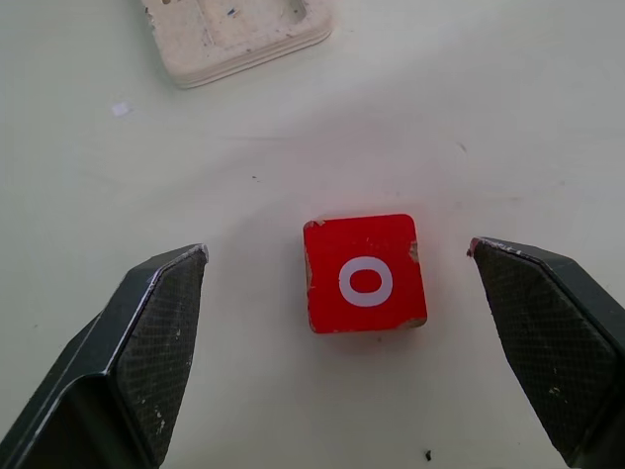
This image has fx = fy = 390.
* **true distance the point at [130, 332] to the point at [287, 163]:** 0.08 m.
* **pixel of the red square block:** [366, 274]
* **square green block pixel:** No square green block in this image.
